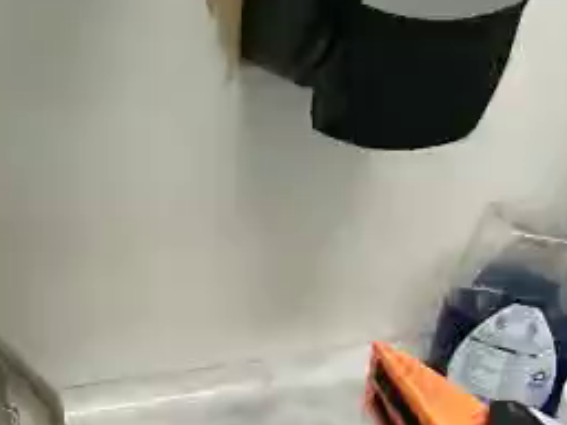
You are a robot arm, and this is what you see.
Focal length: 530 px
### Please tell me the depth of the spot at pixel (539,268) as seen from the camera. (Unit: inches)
15.2 inches or so.

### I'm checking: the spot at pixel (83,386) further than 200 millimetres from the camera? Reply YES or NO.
YES

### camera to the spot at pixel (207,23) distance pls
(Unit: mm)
Roughly 305 millimetres from the viewpoint.

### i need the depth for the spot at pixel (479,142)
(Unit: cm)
Maybe 41.8 centimetres.

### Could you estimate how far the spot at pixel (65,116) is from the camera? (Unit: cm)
Estimated at 29.4 centimetres.

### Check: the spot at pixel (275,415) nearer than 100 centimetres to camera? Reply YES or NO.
YES

